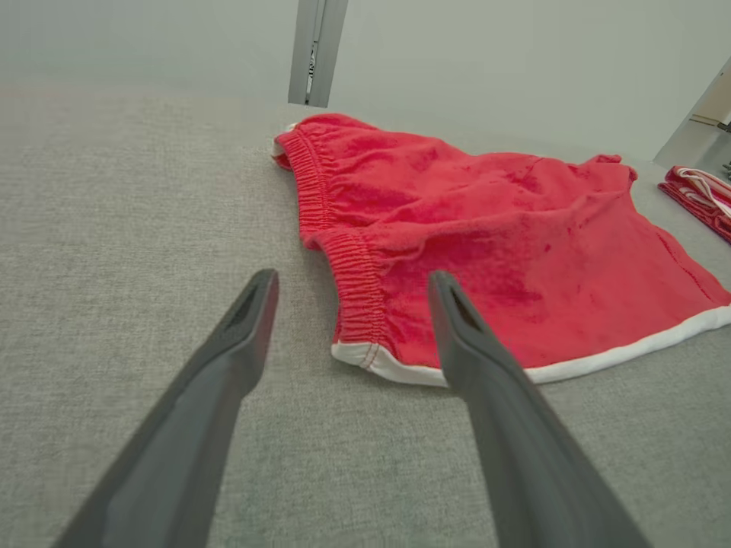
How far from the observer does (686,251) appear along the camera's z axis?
342mm

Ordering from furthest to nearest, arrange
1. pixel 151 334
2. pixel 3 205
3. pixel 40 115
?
1. pixel 40 115
2. pixel 3 205
3. pixel 151 334

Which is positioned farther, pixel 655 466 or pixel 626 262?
pixel 626 262

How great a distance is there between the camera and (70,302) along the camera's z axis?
151 mm

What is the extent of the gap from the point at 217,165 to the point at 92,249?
0.10 meters

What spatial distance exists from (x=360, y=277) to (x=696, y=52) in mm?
1148

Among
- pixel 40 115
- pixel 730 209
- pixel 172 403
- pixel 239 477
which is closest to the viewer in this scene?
pixel 172 403

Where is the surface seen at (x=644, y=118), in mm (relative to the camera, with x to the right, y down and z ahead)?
(701, -392, 941)

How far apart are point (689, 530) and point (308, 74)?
0.73 metres

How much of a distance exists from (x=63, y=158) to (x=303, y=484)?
9.44 inches

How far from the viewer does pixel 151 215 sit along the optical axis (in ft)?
0.65

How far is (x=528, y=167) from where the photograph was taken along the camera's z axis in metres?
0.28

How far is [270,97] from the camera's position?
2.184ft

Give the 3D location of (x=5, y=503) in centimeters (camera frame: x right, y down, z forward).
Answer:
(-11.3, 7.3, 10.5)

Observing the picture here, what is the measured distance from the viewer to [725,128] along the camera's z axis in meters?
3.39

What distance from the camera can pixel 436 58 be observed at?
2.292ft

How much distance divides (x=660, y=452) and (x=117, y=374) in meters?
0.25

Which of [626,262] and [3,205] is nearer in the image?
[3,205]

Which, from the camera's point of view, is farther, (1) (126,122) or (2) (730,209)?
(2) (730,209)

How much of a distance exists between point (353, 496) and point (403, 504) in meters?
0.02

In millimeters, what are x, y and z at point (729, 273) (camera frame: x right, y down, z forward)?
(323, 0, 337)

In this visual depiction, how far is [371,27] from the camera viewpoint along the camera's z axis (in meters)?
0.63

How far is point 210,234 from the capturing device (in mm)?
199
